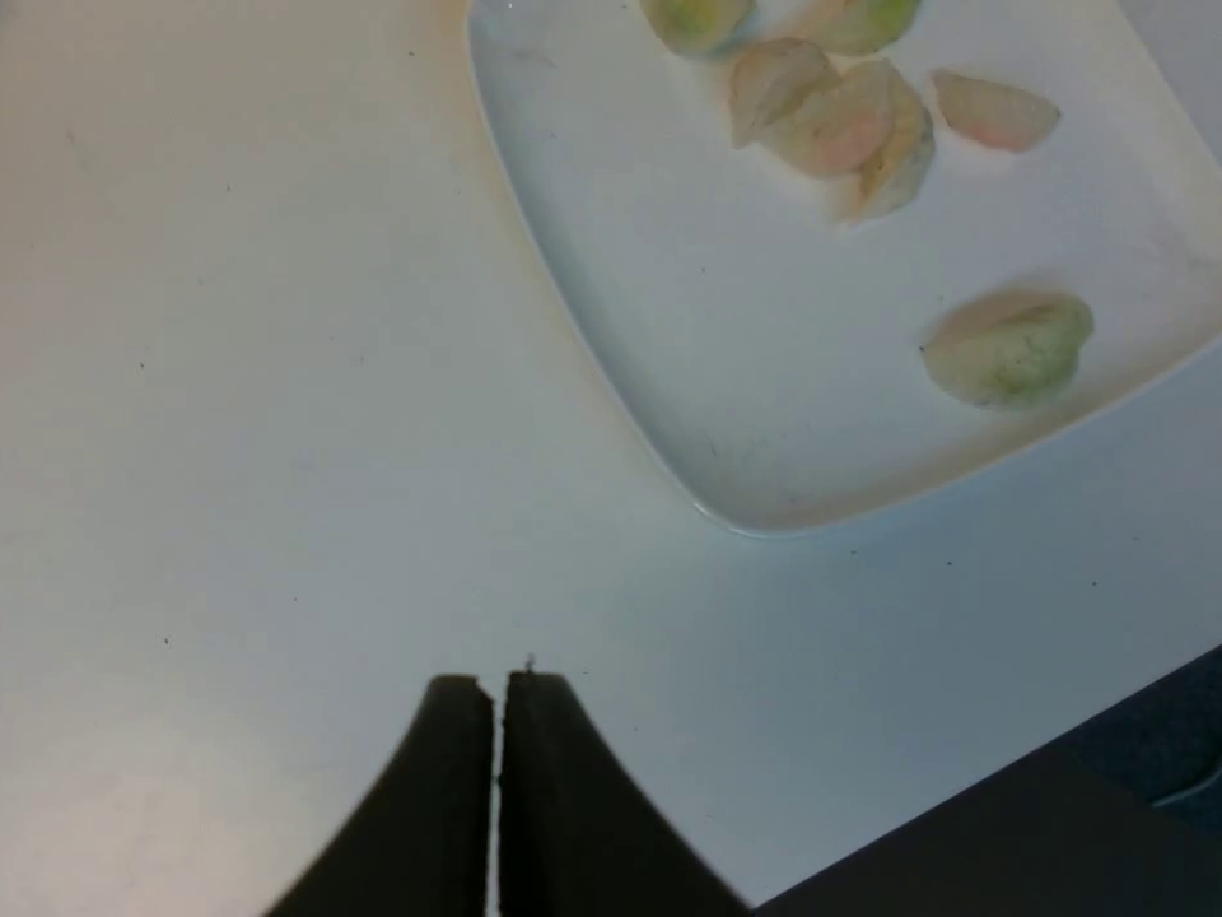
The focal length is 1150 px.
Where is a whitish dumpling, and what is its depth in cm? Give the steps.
Pixel: (994, 112)
Edge pixels: (938, 101), (1052, 129)
Apparent size = √((1052 − 938)² + (129 − 101)²) = 117 px
Real size ≈ 4.2 cm
Distance from the camera = focal length × real size / apparent size = 1150 × 4.2 / 117 = 41.3 cm
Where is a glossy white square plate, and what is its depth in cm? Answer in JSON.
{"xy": [756, 313], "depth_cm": 40.9}
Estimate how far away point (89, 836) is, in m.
0.36
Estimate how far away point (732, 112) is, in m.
0.42
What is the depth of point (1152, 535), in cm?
40.5
